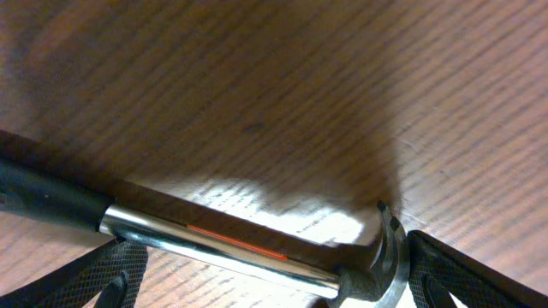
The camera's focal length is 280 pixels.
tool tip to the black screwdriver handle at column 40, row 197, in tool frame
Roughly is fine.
Left 7 centimeters, then up 3 centimeters, then back 0 centimeters.
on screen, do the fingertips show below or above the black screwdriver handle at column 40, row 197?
Below.
